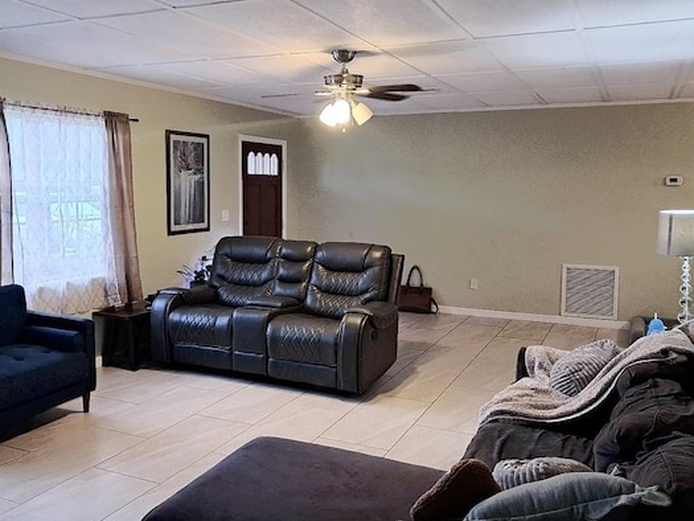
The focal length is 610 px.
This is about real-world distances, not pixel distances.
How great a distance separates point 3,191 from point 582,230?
557 centimetres

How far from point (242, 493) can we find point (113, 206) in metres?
3.56

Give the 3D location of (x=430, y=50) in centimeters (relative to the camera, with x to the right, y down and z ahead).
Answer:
(55, -138, 398)

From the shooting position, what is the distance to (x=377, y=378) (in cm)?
474

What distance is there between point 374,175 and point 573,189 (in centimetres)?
239

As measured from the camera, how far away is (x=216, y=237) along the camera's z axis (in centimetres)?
660

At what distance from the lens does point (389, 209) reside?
25.2ft

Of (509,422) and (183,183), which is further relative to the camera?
(183,183)

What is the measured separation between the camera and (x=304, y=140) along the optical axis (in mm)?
8061

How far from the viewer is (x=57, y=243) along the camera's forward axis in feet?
15.6

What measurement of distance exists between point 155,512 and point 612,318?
5805 millimetres

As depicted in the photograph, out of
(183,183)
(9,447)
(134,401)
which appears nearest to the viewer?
(9,447)

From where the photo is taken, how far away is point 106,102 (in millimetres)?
5120

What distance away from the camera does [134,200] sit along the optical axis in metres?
5.40

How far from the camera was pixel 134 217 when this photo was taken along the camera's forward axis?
534 cm

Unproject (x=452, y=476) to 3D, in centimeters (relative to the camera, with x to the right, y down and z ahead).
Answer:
(29, 60, 171)

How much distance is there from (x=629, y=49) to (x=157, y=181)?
406cm

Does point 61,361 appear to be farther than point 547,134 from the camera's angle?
No

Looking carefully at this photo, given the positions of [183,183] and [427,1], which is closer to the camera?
[427,1]

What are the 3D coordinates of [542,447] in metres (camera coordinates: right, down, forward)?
(0.83, 0.79, 2.62)

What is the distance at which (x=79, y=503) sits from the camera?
297 centimetres

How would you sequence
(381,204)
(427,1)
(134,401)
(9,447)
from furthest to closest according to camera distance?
(381,204), (134,401), (9,447), (427,1)

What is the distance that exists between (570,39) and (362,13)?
139 centimetres
